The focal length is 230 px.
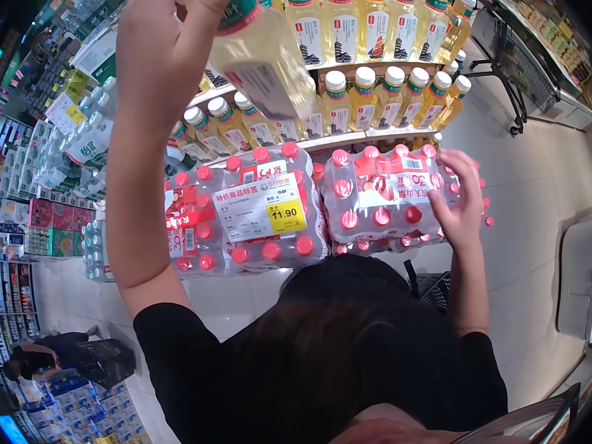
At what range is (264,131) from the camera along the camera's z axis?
1.667 feet

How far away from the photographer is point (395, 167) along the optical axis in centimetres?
38.5

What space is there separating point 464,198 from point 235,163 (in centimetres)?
39.8

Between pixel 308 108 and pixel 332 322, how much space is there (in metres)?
0.24

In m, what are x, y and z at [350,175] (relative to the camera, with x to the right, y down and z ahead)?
(0.099, -0.084, 0.398)

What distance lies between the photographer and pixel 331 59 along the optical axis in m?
0.36

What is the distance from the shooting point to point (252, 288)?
1.49 metres

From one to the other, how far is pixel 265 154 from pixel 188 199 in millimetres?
182

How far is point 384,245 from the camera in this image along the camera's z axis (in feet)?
2.11

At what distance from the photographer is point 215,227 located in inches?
17.06

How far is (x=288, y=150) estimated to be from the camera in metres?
0.42

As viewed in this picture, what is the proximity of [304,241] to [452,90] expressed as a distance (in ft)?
1.76

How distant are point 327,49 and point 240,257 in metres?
0.43

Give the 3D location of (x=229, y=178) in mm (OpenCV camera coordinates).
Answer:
(-142, -94, 472)

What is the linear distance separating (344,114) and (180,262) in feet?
1.58

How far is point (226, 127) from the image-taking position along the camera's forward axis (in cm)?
47.0

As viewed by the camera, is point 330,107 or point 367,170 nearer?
point 367,170

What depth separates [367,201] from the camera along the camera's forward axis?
1.265 ft

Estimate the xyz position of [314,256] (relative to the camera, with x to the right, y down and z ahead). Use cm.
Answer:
(3.5, 6.6, 43.1)
